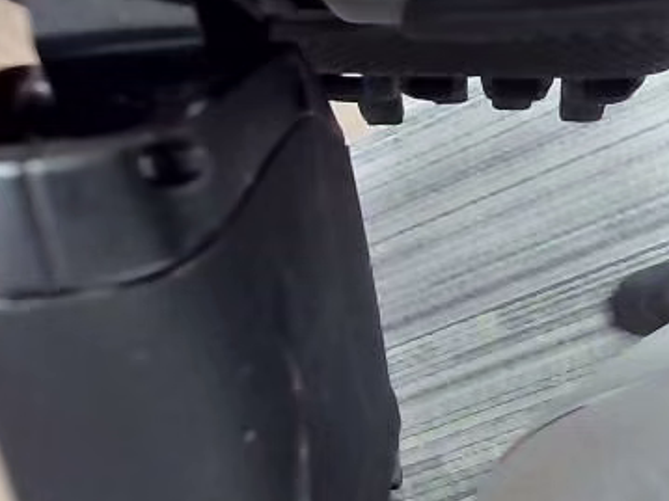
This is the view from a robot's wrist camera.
Seen from the camera, of the spot at (431, 330) and the spot at (388, 12) the further one is the spot at (431, 330).
A string stretched from the spot at (388, 12) to the spot at (414, 405) would measure 59.6 cm.
Looking through the camera, the spot at (414, 261) is about 63.7 cm away.
The picture puts the spot at (448, 371) at a depth of 60.6 cm.
The segment joining the spot at (448, 371) and the spot at (431, 330) has a length of 4.7 cm.
Between the spot at (625, 330) and the spot at (414, 405), the one lying at greater depth is the spot at (414, 405).
The distance between the lens and the spot at (524, 205) is 58.8 cm.
